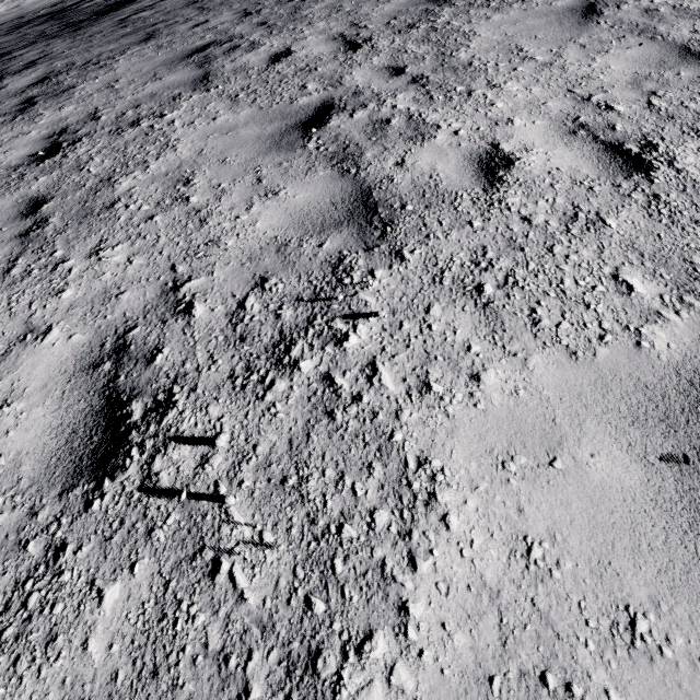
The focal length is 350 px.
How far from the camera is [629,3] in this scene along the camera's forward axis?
4.58 metres

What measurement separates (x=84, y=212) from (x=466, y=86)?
155 inches

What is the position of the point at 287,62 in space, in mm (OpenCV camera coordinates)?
(-868, -3964, 4832)

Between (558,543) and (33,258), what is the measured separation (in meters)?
3.88

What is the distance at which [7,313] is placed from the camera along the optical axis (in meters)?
2.43

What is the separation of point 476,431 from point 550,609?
0.69 m

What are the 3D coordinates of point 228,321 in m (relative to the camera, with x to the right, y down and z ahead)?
(-0.76, -0.18, 2.19)

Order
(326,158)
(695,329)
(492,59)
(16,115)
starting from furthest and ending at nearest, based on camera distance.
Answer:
1. (16,115)
2. (492,59)
3. (326,158)
4. (695,329)

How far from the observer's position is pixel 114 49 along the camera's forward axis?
708cm

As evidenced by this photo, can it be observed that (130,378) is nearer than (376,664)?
No

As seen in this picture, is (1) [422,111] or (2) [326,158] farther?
(1) [422,111]

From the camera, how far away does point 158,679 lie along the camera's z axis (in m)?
1.26

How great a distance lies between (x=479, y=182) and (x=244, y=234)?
1.88 meters

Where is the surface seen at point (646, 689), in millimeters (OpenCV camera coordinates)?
(973, 1112, 1146)

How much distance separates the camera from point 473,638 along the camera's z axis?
1244 millimetres

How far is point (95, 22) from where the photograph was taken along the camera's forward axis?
10.7 metres

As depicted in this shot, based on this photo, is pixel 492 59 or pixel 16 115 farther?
pixel 16 115

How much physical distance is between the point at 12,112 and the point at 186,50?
112 inches

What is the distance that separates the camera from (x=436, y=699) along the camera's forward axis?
1.17 metres

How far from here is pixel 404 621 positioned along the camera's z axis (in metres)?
1.29

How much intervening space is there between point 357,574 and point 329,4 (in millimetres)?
8975

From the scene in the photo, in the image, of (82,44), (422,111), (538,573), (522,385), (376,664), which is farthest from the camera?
(82,44)

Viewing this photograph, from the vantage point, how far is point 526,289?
2.12 meters
